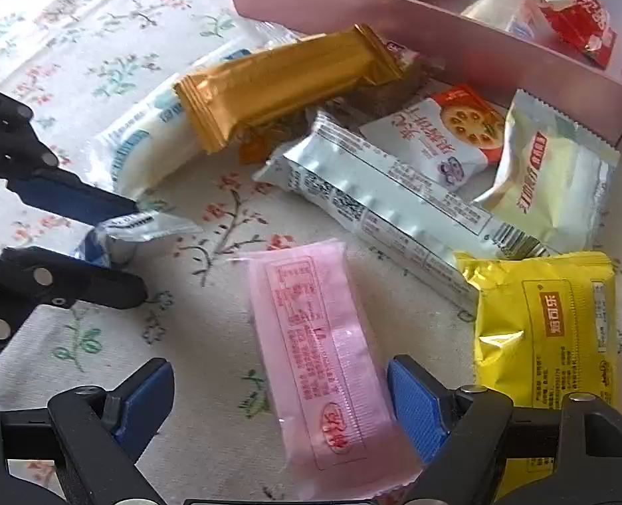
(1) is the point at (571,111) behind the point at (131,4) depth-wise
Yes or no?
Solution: No.
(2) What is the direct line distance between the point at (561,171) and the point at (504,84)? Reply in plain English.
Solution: ~5.9 centimetres
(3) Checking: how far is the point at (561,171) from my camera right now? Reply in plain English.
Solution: The point at (561,171) sits about 20.4 centimetres away.
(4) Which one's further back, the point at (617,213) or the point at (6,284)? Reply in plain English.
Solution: The point at (617,213).
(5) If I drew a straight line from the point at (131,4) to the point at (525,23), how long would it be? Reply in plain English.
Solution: That's roughly 28.7 centimetres.
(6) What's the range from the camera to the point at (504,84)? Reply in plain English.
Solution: 23.2 centimetres from the camera.
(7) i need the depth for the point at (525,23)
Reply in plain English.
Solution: About 25.8 centimetres.
